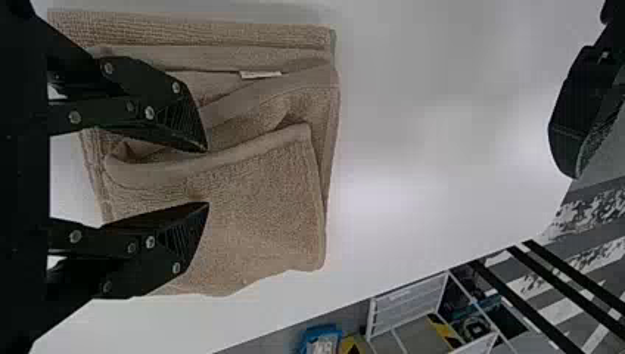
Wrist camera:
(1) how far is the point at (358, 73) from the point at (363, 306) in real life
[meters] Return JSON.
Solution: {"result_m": 1.90}
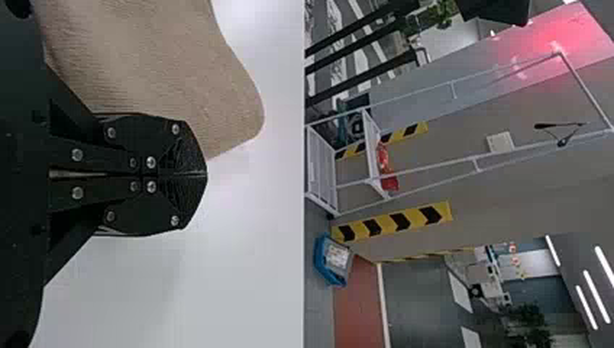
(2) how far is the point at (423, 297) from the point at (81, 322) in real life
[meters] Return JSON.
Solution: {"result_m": 4.24}
